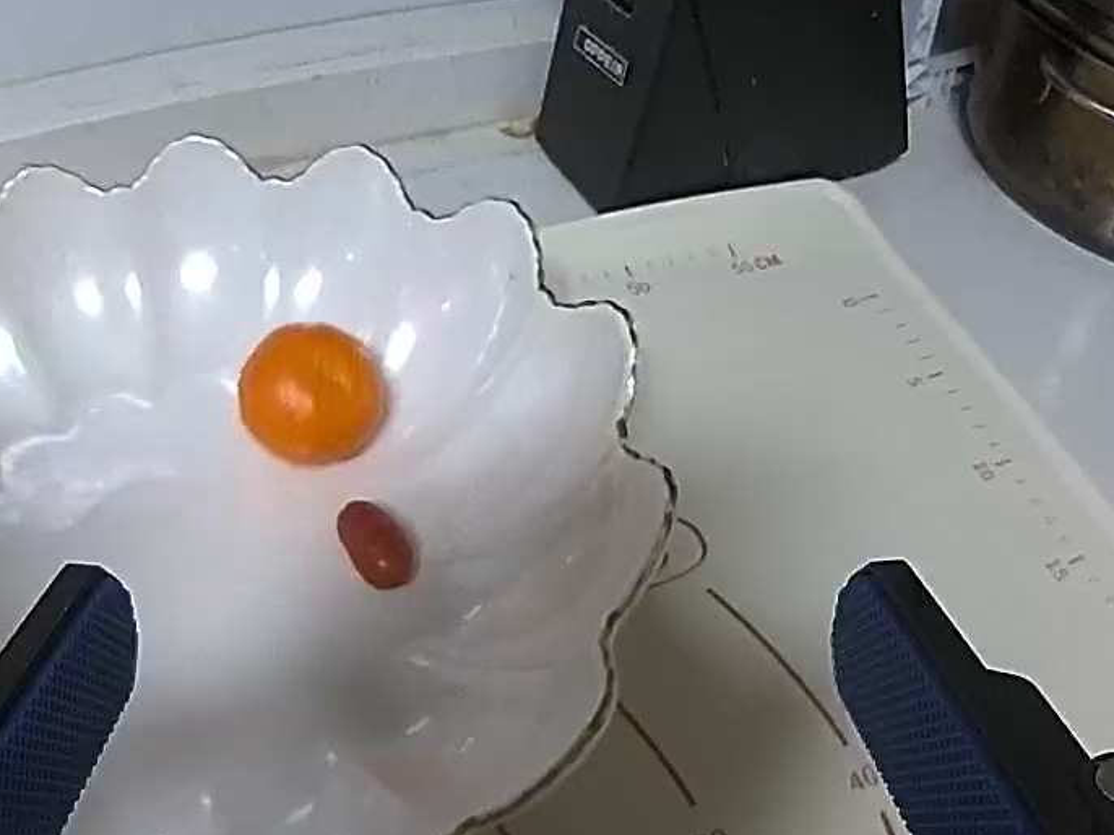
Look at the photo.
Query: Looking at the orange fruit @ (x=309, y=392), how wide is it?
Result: 1.8 in
